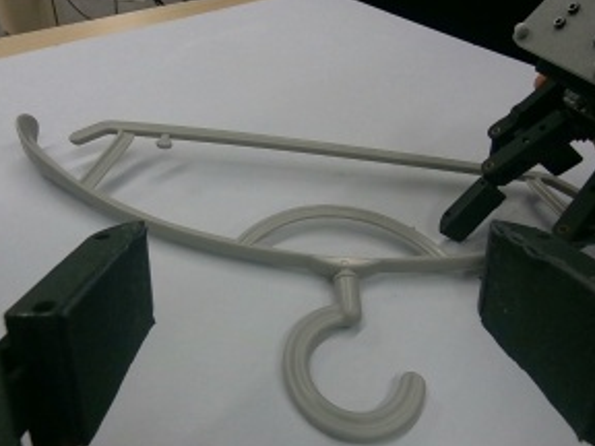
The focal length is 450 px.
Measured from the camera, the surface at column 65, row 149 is 30 centimeters away.
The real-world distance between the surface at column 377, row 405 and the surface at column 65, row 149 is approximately 25 centimeters.
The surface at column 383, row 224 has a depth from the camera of 28 centimeters.
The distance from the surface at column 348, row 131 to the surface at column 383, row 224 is 12 centimeters.
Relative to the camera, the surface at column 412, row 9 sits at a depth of 97 centimeters.
